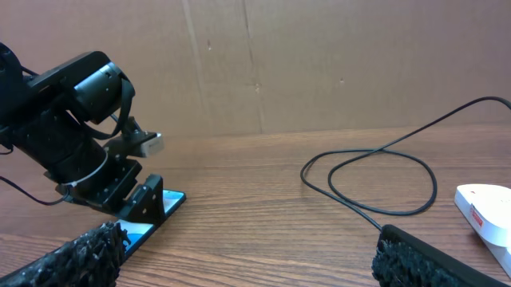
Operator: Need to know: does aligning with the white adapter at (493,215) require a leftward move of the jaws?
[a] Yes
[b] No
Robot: [b] No
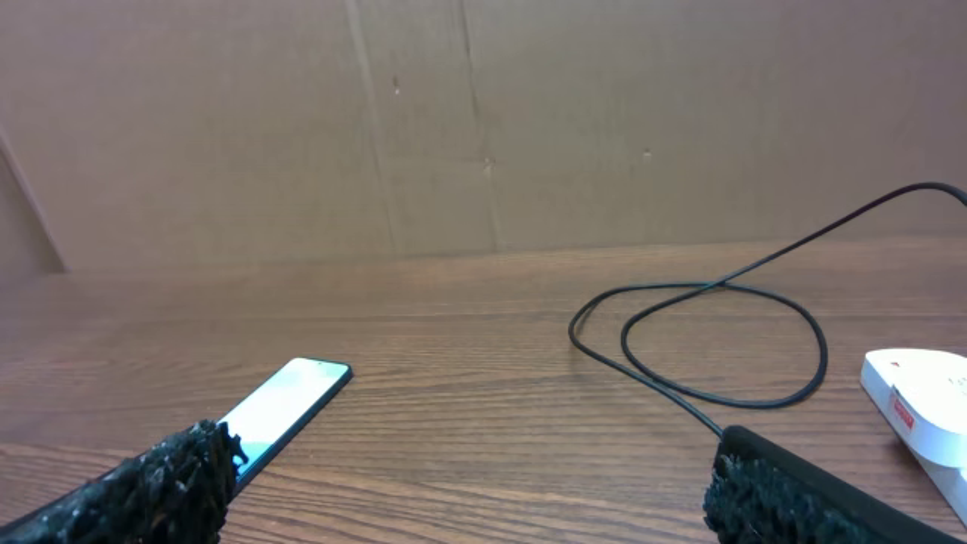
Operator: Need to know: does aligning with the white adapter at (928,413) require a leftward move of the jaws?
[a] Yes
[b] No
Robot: [b] No
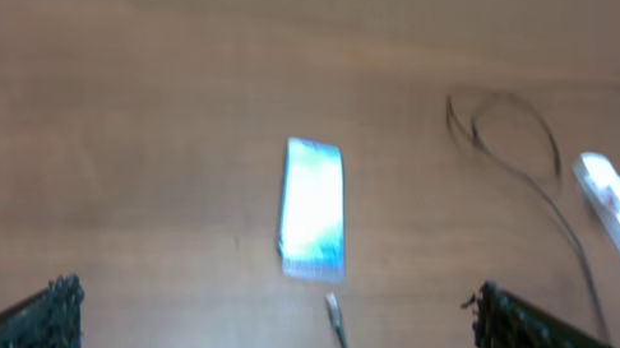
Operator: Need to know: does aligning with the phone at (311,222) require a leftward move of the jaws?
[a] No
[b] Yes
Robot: [a] No
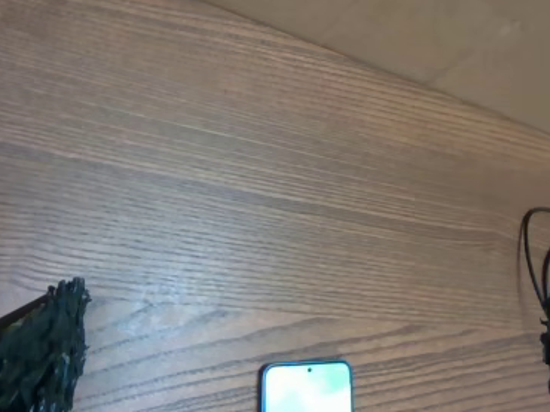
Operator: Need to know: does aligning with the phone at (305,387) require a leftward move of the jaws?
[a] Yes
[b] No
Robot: [a] Yes
